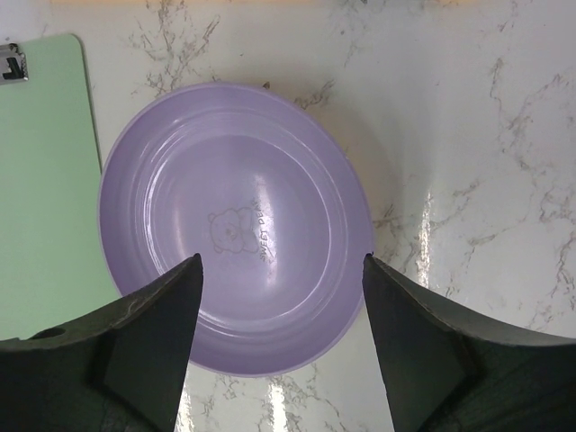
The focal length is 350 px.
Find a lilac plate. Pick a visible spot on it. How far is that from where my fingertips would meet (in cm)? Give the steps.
Where the fingertips would meet: pixel (281, 266), depth ≈ 14.9 cm
Lilac plate: pixel (222, 171), depth ≈ 25.0 cm
Ahead = object depth − fingertip depth = 25.0 − 14.9 = 10.1 cm
Right of the fingertips ≈ -4.3 cm
Down from the fingertips ≈ -5.3 cm
Straight-line distance = √(ahead² + right² + down²) = √(10.1² + (-4.3)² + (-5.3)²) = 12.2 cm
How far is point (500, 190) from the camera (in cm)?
21.3
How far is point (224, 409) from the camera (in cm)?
30.8
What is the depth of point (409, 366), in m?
0.094
